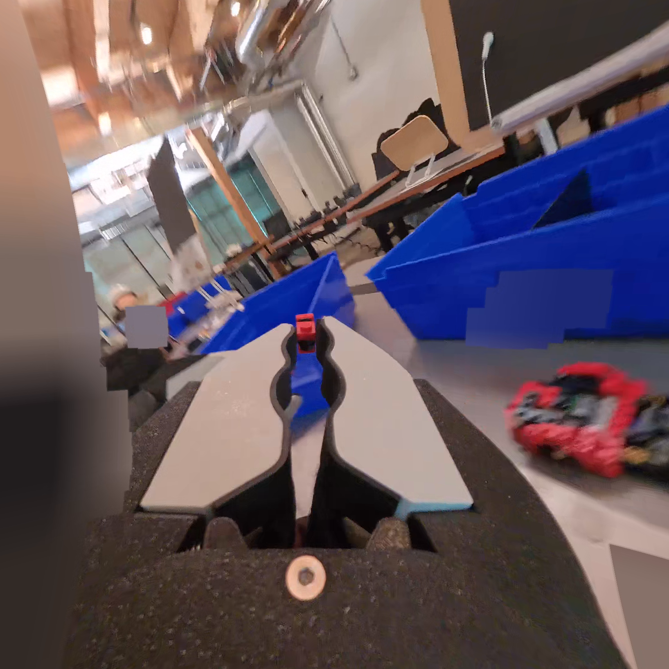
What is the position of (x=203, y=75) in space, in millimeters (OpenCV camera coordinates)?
(-1668, -3239, 4197)

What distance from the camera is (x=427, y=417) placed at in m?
0.08

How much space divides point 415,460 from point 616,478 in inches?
6.95

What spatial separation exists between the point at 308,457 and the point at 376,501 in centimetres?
26.8

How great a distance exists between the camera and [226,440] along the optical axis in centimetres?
7.4

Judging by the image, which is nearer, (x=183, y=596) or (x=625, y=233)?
(x=183, y=596)

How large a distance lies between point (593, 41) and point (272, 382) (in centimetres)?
46.2

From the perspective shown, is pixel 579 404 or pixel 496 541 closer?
pixel 496 541

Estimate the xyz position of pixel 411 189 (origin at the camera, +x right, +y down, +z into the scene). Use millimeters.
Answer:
(415, -798, 1906)

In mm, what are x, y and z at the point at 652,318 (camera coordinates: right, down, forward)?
(208, -9, 234)

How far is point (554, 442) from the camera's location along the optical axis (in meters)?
0.19

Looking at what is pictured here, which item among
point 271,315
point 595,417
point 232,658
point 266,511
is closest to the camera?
point 232,658

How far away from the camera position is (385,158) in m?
3.79

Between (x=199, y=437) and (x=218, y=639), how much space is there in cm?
4.1

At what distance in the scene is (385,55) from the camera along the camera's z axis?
15.077ft

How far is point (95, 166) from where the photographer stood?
13.192ft

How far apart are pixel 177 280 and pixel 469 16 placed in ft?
3.88

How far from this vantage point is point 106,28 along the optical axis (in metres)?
2.97

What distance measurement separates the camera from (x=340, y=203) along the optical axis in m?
2.54

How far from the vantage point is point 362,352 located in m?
0.11

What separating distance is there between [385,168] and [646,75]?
9.228 feet

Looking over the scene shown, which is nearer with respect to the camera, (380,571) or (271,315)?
(380,571)

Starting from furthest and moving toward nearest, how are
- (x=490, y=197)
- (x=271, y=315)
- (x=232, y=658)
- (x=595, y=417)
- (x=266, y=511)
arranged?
1. (x=271, y=315)
2. (x=490, y=197)
3. (x=595, y=417)
4. (x=266, y=511)
5. (x=232, y=658)
